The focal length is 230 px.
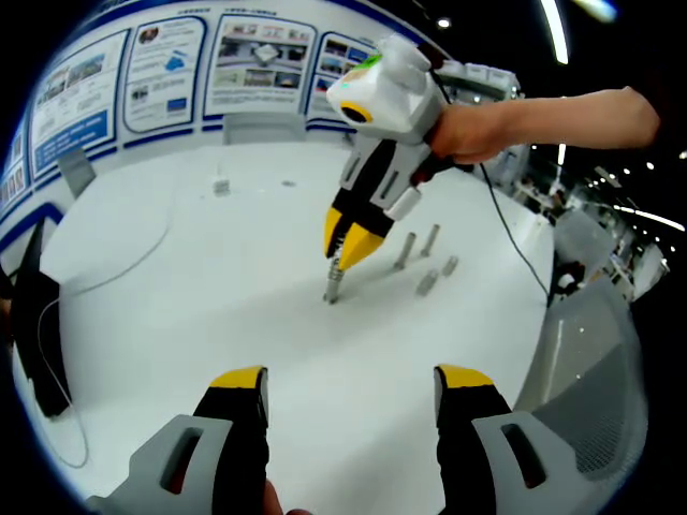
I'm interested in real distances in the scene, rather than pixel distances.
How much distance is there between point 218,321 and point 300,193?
350 mm

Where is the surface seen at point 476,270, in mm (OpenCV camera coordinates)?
(239, 15, 378)

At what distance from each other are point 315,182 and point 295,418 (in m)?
0.521

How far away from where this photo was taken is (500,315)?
0.290 metres

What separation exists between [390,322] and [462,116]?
223 mm

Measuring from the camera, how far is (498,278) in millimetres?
376

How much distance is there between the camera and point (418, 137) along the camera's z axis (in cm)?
14.6

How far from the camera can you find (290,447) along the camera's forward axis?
127 mm

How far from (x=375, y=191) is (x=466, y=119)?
4.20 inches

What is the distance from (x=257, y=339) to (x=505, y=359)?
29.6cm

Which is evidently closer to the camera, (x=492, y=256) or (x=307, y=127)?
(x=492, y=256)

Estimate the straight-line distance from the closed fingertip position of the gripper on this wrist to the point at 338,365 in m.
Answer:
0.089

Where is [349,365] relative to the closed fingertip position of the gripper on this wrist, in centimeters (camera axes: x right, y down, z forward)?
(-0.2, 3.7, 8.2)

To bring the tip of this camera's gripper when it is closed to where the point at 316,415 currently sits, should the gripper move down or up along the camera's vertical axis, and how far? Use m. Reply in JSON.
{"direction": "down", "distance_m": 0.065}

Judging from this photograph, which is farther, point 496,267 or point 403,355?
point 496,267

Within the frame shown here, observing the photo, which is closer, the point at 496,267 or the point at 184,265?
the point at 184,265

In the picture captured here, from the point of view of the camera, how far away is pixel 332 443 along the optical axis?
0.136 m

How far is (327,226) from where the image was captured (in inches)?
8.45

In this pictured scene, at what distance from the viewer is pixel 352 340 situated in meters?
0.221

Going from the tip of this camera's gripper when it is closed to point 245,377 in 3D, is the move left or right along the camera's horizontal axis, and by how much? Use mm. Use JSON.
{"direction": "left", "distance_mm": 48}

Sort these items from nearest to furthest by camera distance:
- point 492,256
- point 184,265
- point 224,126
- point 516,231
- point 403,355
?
1. point 403,355
2. point 184,265
3. point 492,256
4. point 516,231
5. point 224,126

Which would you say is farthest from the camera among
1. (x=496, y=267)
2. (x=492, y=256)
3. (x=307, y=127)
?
(x=307, y=127)

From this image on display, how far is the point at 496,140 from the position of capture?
15.2 cm

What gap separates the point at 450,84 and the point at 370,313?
10.257 ft

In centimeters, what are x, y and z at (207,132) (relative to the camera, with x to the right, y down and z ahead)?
(-122.4, -113.9, 147.5)

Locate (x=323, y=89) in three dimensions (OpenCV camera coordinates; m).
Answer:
(-0.245, -1.763, 1.823)

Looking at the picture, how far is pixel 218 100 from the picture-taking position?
4.381ft
